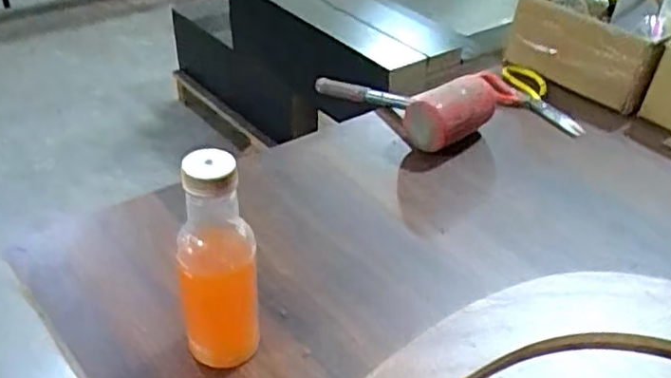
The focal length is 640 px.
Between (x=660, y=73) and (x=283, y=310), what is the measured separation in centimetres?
66.9

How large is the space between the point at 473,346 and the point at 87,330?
37.3cm

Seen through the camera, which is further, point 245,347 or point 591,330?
point 245,347

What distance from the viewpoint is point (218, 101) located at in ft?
7.56

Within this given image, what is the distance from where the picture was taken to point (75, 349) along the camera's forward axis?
1.995ft

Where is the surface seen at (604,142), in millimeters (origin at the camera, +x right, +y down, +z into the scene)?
(378, -65, 873)

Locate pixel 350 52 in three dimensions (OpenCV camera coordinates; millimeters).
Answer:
(48, -390, 1871)

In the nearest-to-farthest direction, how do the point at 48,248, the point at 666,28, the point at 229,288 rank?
the point at 229,288 < the point at 48,248 < the point at 666,28

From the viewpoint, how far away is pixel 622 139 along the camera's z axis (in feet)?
2.86

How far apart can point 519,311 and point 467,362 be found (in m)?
0.08

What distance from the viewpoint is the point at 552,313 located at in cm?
50.4

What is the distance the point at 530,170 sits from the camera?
32.03 inches

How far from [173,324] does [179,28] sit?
221.3cm

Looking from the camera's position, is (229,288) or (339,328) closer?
(229,288)

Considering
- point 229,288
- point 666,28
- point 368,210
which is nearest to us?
point 229,288

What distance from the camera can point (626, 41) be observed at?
888mm

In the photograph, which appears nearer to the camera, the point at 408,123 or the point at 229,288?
the point at 229,288

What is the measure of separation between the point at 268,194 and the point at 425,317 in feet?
0.90

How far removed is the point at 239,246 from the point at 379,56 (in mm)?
1328

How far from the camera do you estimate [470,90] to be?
0.87 metres

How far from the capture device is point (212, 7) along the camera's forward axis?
98.23 inches

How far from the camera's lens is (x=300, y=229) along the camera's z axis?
0.77 metres

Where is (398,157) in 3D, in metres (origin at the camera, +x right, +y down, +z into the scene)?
(0.085, -0.042, 0.853)
